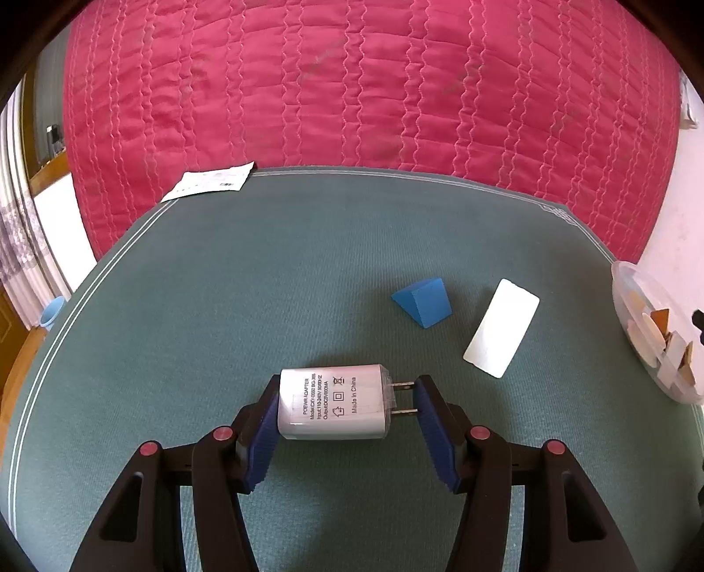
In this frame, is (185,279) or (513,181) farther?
(513,181)

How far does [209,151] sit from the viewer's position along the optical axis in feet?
1.258

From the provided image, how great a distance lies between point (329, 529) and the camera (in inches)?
3.60

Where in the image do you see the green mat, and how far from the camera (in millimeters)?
(220, 308), 182 millimeters

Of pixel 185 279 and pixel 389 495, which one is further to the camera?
pixel 185 279

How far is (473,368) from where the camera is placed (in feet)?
0.513

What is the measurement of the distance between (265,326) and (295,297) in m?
0.033

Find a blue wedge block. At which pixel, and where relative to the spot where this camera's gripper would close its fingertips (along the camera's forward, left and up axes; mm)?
(423, 302), offset (46, -47, 39)

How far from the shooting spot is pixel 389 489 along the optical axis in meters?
0.106

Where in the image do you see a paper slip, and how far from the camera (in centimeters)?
(211, 185), 35.3 centimeters

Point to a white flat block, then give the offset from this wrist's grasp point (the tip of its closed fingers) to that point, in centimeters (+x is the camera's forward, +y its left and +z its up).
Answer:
[502,333], offset (2.1, -9.3, 1.9)

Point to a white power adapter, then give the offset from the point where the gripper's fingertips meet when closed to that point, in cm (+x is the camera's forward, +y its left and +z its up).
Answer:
[332,401], offset (-3.0, 0.8, -0.1)

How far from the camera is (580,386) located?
143 mm

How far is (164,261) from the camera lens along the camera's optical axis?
0.222 metres

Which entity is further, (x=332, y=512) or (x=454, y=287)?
(x=454, y=287)

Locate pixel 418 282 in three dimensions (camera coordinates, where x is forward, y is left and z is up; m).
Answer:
(0.202, -0.049, 0.020)

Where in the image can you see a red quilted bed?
(352,88)

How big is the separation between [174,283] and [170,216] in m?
0.173

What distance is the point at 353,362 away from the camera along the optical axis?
157 millimetres

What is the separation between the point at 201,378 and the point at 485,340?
6.96 inches

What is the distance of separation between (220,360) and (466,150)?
1.615ft

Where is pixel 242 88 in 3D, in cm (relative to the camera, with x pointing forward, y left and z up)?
(31.4, 18.9, 37.2)

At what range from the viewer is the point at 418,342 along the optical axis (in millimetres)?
171
